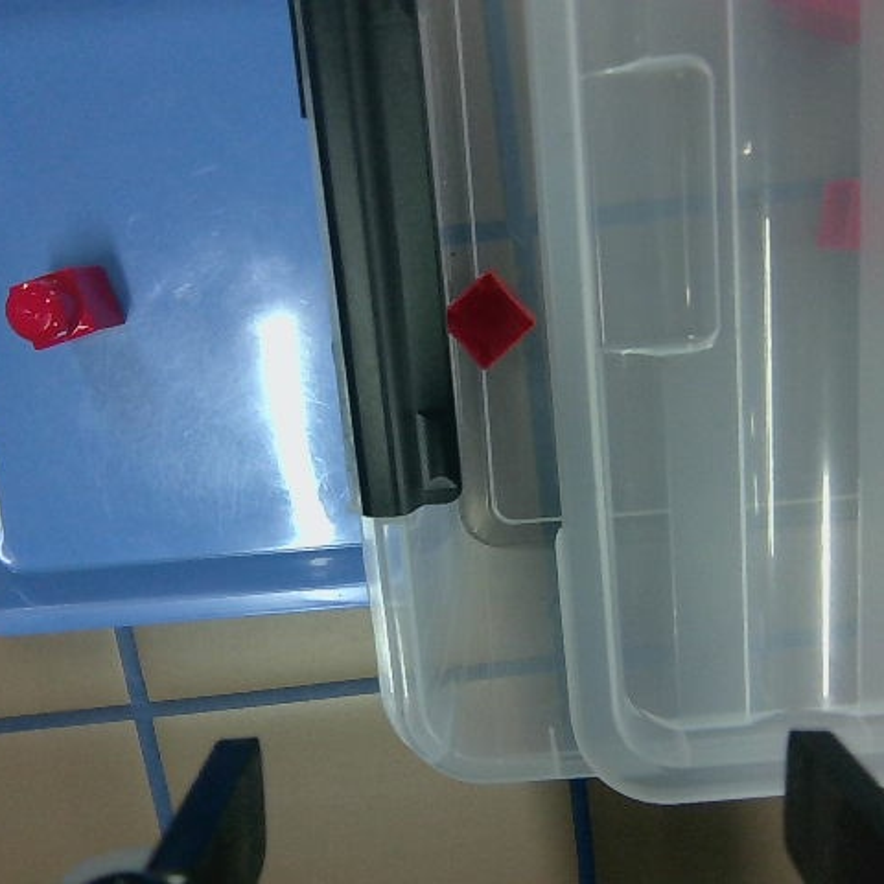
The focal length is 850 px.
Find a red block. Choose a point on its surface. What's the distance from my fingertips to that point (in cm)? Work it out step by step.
Where the fingertips would meet: pixel (518, 751), depth ≈ 16.0 cm
Red block: pixel (65, 304), depth ≈ 38.4 cm
Ahead = object depth - fingertip depth = 38.4 - 16.0 = 22.4 cm
Right of the fingertips ≈ -18.6 cm
Down from the fingertips ≈ -12.1 cm
Straight-line distance = √(ahead² + right² + down²) = √(22.4² + (-18.6)² + (-12.1)²) = 31.5 cm
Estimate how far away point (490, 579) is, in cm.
45.7
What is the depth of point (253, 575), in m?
0.446
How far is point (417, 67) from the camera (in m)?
0.246
